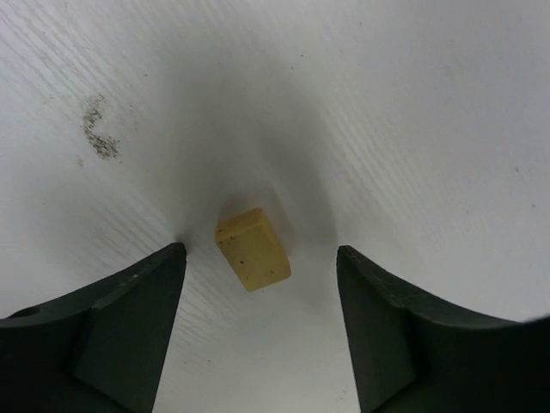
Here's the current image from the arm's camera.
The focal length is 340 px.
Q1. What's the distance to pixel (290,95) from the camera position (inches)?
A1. Around 4.7in.

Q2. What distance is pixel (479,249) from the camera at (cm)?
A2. 16.7cm, roughly.

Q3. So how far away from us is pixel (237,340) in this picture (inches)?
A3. The camera is 7.3in from pixel (237,340).

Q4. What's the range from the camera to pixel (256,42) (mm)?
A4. 109mm, roughly.

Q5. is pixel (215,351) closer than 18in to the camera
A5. yes

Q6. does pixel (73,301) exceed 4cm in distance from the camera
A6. yes

